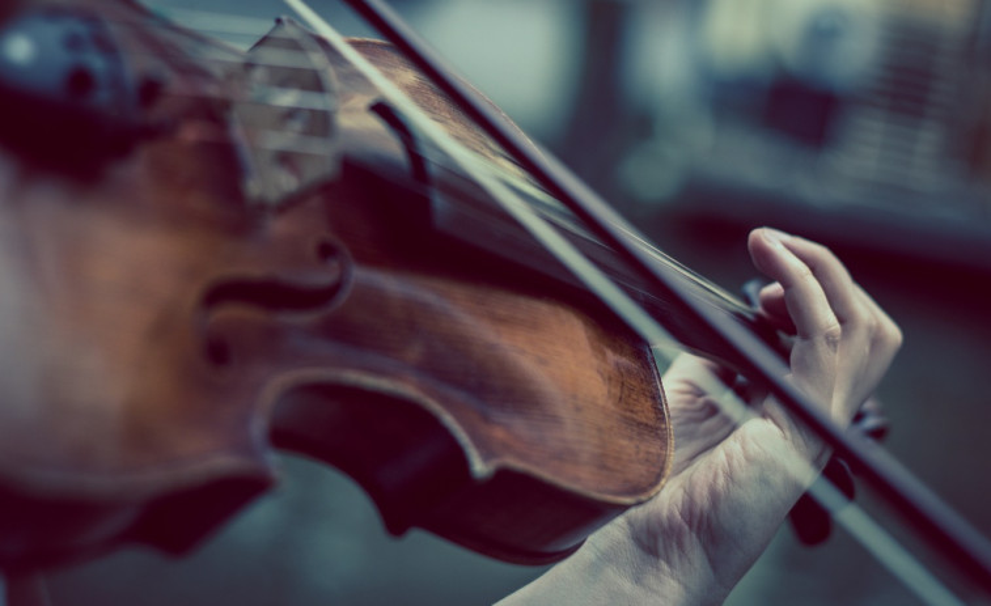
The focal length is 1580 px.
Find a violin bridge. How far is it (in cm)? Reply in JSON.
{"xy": [286, 117], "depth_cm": 34.3}
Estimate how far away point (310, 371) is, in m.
0.332
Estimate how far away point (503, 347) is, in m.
0.376
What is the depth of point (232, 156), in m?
0.339
